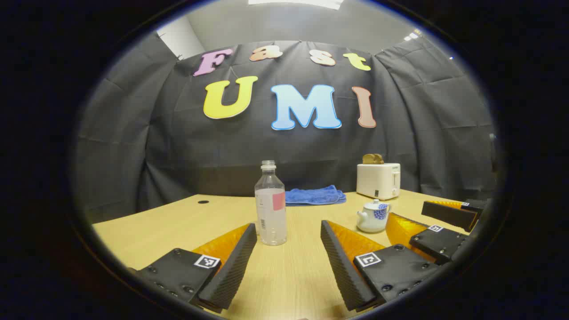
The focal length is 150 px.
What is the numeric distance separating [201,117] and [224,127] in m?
0.192

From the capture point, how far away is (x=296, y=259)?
0.687 feet

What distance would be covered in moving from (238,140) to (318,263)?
2.293ft

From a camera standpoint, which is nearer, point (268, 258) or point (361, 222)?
point (268, 258)

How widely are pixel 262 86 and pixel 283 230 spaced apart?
832mm

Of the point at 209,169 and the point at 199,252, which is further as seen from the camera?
the point at 209,169

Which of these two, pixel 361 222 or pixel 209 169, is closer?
pixel 361 222

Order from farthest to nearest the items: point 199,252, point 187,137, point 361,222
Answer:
point 187,137, point 361,222, point 199,252

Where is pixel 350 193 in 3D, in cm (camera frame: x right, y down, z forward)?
(35.7, 19.3, 69.1)

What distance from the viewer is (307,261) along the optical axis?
0.656 ft

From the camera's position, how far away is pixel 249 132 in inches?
28.38

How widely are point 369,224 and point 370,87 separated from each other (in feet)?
3.288

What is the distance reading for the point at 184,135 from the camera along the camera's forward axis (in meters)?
0.708

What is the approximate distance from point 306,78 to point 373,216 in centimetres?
88.4

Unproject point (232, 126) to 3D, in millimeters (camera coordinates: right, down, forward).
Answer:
(-289, -220, 720)

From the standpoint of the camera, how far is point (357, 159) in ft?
2.375

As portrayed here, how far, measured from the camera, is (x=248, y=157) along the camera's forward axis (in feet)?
2.358

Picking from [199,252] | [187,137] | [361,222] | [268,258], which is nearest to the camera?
[199,252]

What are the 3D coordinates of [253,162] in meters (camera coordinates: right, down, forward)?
(-0.161, -0.001, 0.719)

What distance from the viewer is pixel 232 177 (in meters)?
0.721

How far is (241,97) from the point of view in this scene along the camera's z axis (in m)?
0.728

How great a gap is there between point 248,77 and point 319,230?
0.977 metres

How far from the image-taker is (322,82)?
0.738m
